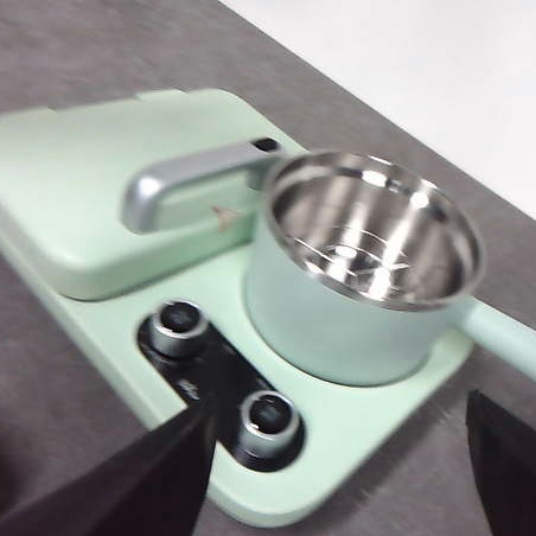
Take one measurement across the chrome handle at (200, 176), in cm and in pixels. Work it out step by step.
Physical span ≈ 12.9 cm
Endpoints: (122, 210), (279, 143)
Span in pixels = √((279 − 122)² + (210 − 143)²) = 171 px
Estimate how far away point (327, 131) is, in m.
0.727
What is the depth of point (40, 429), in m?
0.337
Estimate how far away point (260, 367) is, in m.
0.353
